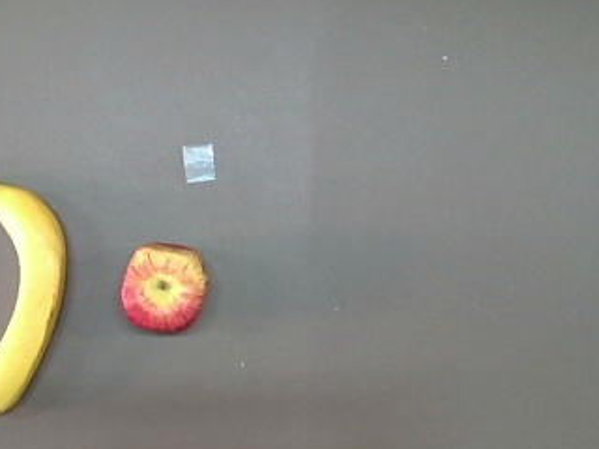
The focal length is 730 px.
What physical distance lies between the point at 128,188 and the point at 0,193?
101mm

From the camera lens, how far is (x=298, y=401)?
1.956 feet

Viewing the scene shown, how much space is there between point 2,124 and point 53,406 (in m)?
0.235

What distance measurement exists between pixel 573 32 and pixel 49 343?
49.6cm

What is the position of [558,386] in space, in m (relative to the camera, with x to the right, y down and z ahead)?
(0.213, 0.136, 0.628)

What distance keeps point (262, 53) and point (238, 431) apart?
30.9 centimetres

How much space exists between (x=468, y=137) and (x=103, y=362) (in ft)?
1.148

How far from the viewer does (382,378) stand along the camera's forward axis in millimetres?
607

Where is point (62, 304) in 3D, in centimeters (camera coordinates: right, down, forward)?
(-19.3, 6.4, 57.0)

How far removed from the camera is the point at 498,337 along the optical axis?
62.2cm

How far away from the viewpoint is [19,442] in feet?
1.841

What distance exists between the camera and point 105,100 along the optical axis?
580mm

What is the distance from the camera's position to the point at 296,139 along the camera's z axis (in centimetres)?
60.2

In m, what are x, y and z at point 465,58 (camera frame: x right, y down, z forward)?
(0.131, -0.132, 0.624)

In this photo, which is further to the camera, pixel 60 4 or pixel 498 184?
pixel 498 184

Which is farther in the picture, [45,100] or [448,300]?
[448,300]

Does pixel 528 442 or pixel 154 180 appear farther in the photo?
pixel 528 442

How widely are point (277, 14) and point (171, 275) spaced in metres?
0.232

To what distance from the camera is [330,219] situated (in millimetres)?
604

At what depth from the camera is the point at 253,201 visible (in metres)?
0.596

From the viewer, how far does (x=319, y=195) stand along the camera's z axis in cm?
60.4
